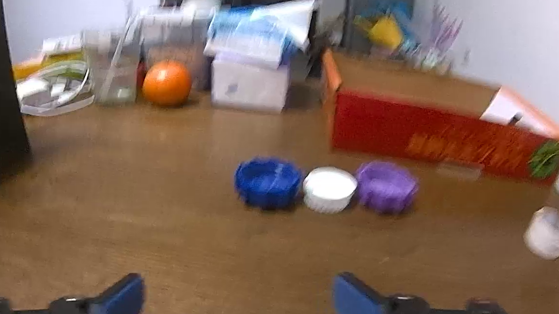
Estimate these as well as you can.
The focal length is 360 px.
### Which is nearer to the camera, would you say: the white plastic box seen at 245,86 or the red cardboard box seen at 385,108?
The red cardboard box.

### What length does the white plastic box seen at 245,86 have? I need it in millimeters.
100 millimeters.

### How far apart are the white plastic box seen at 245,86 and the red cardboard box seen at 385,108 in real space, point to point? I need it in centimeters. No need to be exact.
19 centimeters.

